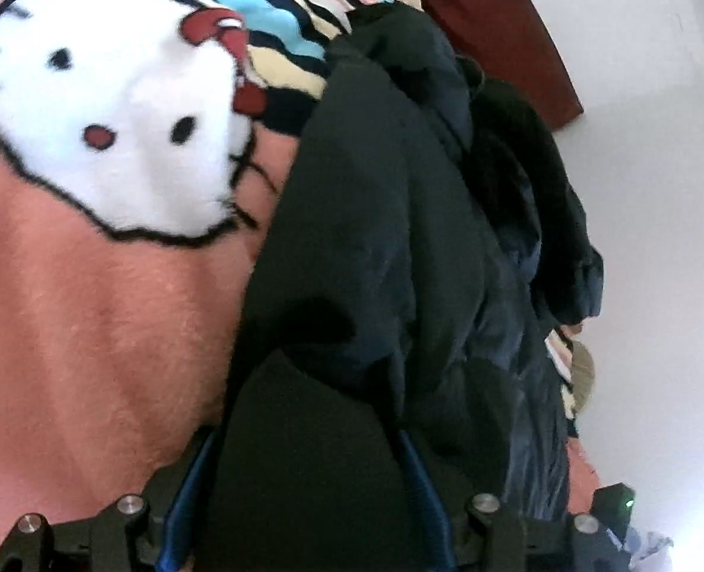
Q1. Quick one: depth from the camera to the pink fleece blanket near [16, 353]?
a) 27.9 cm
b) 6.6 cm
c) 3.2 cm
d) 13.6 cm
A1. b

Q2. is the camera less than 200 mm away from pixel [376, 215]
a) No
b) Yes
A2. b

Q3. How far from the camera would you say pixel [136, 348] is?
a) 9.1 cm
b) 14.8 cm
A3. a

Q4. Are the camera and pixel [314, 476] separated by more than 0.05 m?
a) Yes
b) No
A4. a

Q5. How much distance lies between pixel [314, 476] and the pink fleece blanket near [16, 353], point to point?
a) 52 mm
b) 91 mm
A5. b

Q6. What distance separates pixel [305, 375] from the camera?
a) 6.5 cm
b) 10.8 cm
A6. b

